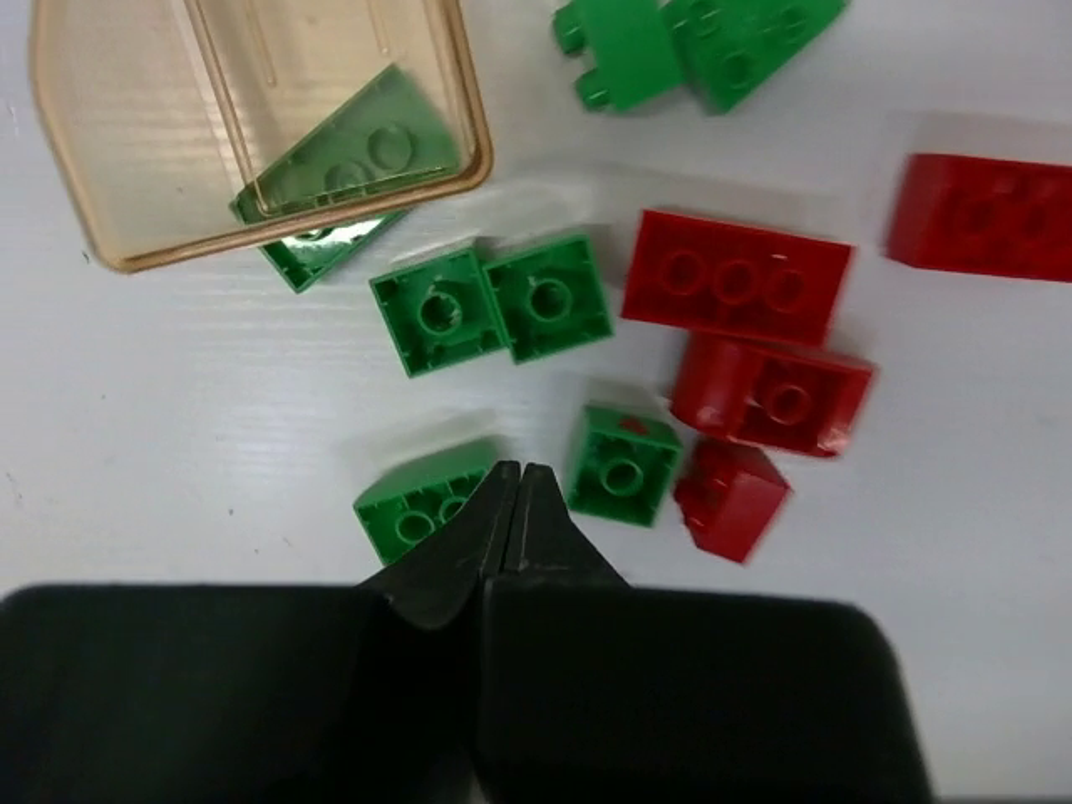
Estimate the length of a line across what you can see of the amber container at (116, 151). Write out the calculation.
Actual span ≈ 13.1 cm
Edges: (46, 136), (489, 136)
Span in pixels = 489 - 46 = 443 px
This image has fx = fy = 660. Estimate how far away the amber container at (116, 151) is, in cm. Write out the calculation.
Distance from the camera = focal length · actual span / span in pixels = 660 · 13.1 / 443 = 19.5 cm
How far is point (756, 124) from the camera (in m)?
0.20
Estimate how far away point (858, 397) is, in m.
0.21
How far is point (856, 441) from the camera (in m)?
0.24
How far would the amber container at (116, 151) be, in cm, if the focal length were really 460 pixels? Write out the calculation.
Distance from the camera = focal length · actual span / span in pixels = 460 · 13.1 / 443 = 13.6 cm
